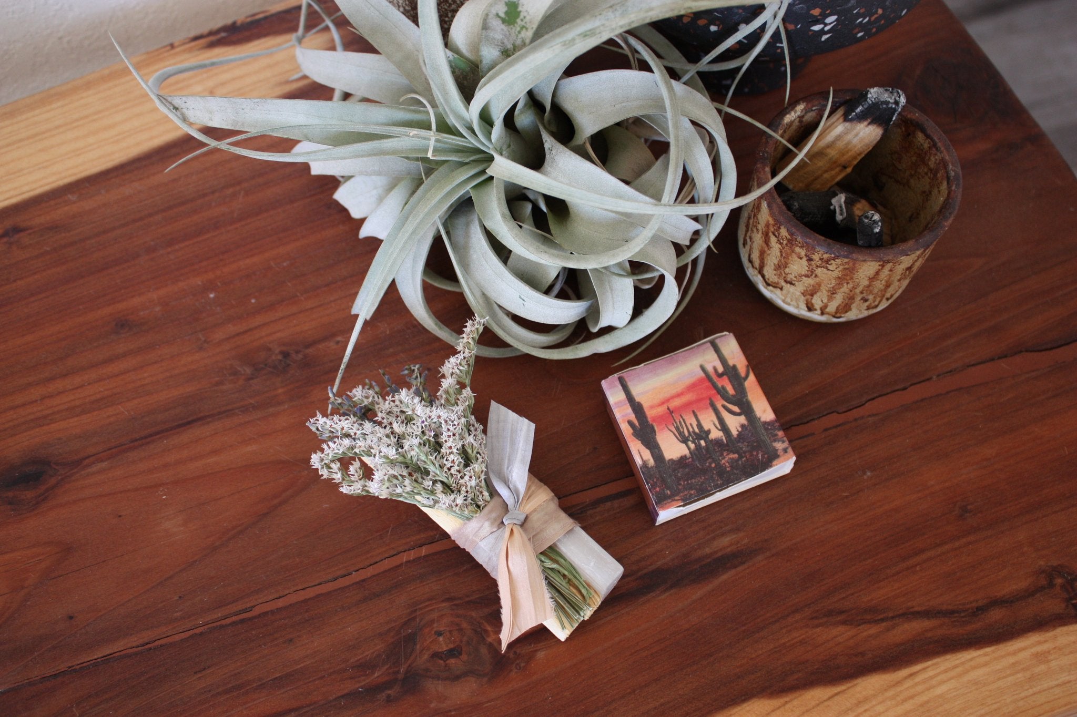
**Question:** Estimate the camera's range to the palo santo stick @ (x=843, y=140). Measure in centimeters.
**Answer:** roughly 34.7 centimeters

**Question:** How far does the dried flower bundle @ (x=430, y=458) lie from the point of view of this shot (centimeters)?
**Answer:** roughly 32.3 centimeters

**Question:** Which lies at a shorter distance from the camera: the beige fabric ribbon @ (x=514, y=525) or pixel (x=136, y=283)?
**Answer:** the beige fabric ribbon @ (x=514, y=525)

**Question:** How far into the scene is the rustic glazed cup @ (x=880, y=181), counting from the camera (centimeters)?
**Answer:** roughly 37.0 centimeters

